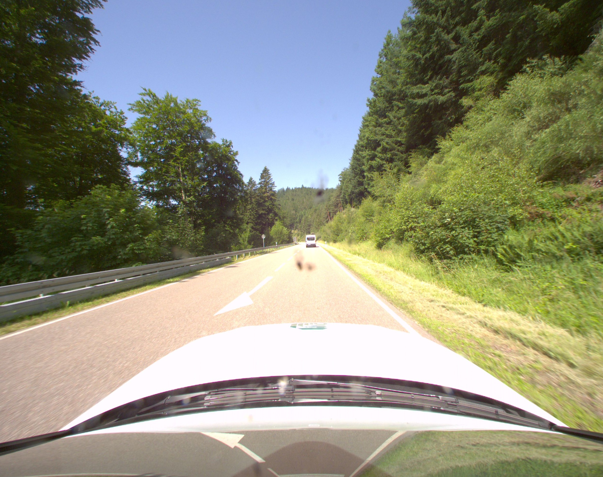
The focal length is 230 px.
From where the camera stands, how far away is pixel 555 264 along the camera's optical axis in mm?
5141

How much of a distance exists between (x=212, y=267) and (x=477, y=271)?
43.1 ft

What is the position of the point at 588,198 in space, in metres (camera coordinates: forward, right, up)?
(6.37, 7.99, 1.08)

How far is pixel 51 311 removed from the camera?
17.4ft

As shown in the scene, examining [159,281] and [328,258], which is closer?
[159,281]

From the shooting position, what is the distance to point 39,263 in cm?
895

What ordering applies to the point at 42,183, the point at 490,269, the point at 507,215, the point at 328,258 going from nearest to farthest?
the point at 490,269, the point at 507,215, the point at 42,183, the point at 328,258

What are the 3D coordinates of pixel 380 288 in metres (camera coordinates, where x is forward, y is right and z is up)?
(6.79, 2.26, -1.54)

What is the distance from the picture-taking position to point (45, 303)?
528cm

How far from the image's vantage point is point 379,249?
19179mm

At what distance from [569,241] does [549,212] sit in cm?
240

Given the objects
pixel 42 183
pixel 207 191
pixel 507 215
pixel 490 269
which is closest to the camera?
pixel 490 269

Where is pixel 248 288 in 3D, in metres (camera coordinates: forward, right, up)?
(7.29, -1.85, -1.64)

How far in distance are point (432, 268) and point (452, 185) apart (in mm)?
5000

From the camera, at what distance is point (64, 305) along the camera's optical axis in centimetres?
559

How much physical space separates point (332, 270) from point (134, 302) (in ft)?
26.2

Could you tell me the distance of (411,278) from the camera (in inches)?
341

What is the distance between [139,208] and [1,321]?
803 cm

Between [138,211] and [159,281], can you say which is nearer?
[159,281]

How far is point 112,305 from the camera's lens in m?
5.70

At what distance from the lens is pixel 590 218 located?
5.99 m

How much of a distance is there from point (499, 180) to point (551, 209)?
180 centimetres

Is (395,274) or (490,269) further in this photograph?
(395,274)
